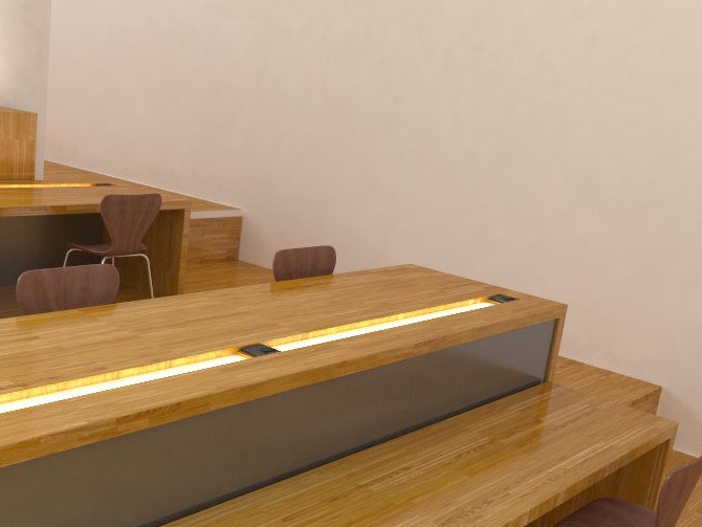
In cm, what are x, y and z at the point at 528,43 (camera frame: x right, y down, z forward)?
(98, -122, 534)

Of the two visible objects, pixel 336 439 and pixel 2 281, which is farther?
pixel 2 281

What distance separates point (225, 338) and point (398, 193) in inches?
134

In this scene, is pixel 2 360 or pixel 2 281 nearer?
pixel 2 360

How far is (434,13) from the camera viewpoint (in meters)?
5.69

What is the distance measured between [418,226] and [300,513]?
3677 millimetres

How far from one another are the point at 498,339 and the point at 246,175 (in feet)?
12.1

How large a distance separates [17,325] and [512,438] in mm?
1618

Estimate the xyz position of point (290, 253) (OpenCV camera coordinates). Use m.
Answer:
(-0.24, -0.04, 3.70)

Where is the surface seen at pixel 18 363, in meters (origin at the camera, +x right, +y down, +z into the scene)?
(-0.82, 0.24, 2.23)

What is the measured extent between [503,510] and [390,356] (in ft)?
1.86

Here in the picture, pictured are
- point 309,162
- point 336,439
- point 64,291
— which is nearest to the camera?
point 336,439

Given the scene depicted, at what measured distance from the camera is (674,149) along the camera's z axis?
4.90m

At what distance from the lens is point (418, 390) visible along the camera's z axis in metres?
3.02

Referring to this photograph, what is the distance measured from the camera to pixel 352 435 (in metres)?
2.77

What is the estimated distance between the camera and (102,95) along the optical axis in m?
7.65

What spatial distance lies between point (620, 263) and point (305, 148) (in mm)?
2300

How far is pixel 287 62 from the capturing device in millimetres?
6411

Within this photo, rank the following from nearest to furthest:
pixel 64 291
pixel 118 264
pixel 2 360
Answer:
pixel 2 360, pixel 64 291, pixel 118 264

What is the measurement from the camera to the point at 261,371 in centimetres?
242

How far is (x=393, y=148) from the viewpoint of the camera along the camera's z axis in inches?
234

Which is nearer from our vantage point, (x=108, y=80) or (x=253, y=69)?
(x=253, y=69)

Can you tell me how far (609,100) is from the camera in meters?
5.09
